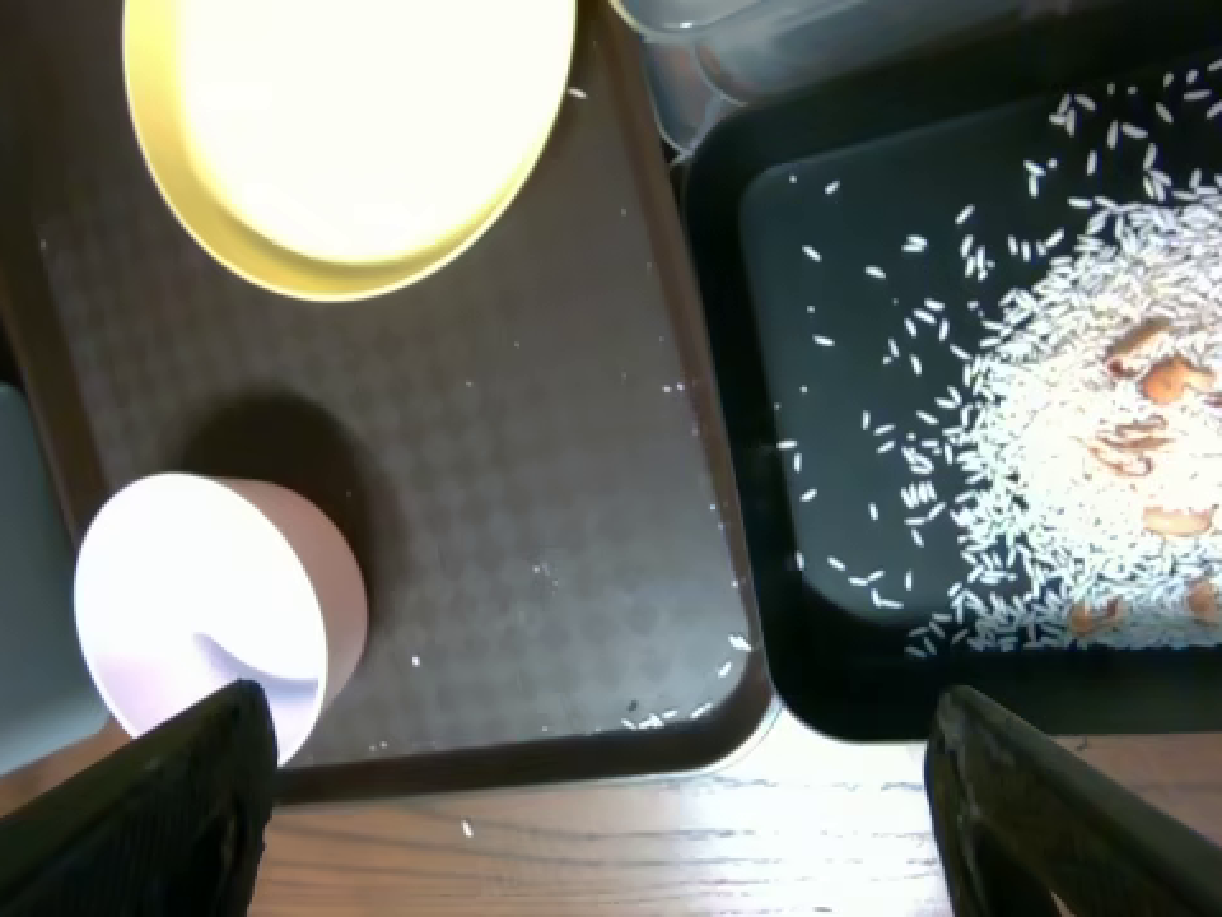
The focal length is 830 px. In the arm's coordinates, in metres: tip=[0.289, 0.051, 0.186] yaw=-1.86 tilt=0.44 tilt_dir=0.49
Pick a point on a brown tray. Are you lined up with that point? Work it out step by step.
Brown tray: at (482, 408)
Where the gripper would land: (775, 492)
Error right in the picture ≈ -0.109 m
Error up in the picture ≈ 0.025 m
Picture right, in the arm's axes = (cos(yaw), sin(yaw)) = (cos(-1.86), sin(-1.86)) = (-0.285, -0.958)
Picture up, in the arm's axes = (-sin(yaw), cos(yaw)) = (0.958, -0.285)
Move = error right × picture right + error up × picture up = -0.109 × (-0.285, -0.958) + 0.025 × (0.958, -0.285) = (0.055, 0.097) m
Goal = tip + move = (0.289, 0.051) + (0.055, 0.097) = (0.344, 0.148) m
Distance to move = √(0.055² + 0.097²) = 0.112 m
Lined up (within 0.02 m)? 0.112 ≥ 0.02, so no
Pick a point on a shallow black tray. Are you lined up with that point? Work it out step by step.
Shallow black tray: at (917, 131)
Where the gripper would land: (775, 492)
Error right in the picture ≈ 0.039 m
Error up in the picture ≈ 0.113 m
Picture right, in the arm's axes = (cos(yaw), sin(yaw)) = (cos(-1.86), sin(-1.86)) = (-0.285, -0.958)
Picture up, in the arm's axes = (-sin(yaw), cos(yaw)) = (0.958, -0.285)
Move = error right × picture right + error up × picture up = 0.039 × (-0.285, -0.958) + 0.113 × (0.958, -0.285) = (0.097, -0.070) m
Goal = tip + move = (0.289, 0.051) + (0.097, -0.070) = (0.386, -0.019) m
Distance to move = √(0.097² + (-0.070)²) = 0.120 m
Lined up (within 0.02 m)? 0.120 ≥ 0.02, so no
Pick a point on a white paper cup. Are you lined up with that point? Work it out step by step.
White paper cup: at (222, 589)
Where the gripper would land: (775, 492)
Error right in the picture ≈ -0.229 m
Error up in the picture ≈ -0.054 m
Picture right, in the arm's axes = (cos(yaw), sin(yaw)) = (cos(-1.86), sin(-1.86)) = (-0.285, -0.958)
Picture up, in the arm's axes = (-sin(yaw), cos(yaw)) = (0.958, -0.285)
Move = error right × picture right + error up × picture up = -0.229 × (-0.285, -0.958) + (-0.054) × (0.958, -0.285) = (0.014, 0.235) m
Goal = tip + move = (0.289, 0.051) + (0.014, 0.235) = (0.303, 0.286) m
Distance to move = √(0.014² + 0.235²) = 0.235 m
Lined up (within 0.02 m)? 0.235 ≥ 0.02, so no
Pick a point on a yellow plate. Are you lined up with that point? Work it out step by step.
Yellow plate: at (339, 115)
Where the gripper would land: (775, 492)
Error right in the picture ≈ -0.164 m
Error up in the picture ≈ 0.135 m
Picture right, in the arm's axes = (cos(yaw), sin(yaw)) = (cos(-1.86), sin(-1.86)) = (-0.285, -0.958)
Picture up, in the arm's axes = (-sin(yaw), cos(yaw)) = (0.958, -0.285)
Move = error right × picture right + error up × picture up = -0.164 × (-0.285, -0.958) + 0.135 × (0.958, -0.285) = (0.176, 0.119) m
Goal = tip + move = (0.289, 0.051) + (0.176, 0.119) = (0.465, 0.170) m
Distance to move = √(0.176² + 0.119²) = 0.212 m
Lined up (within 0.02 m)? 0.212 ≥ 0.02, so no
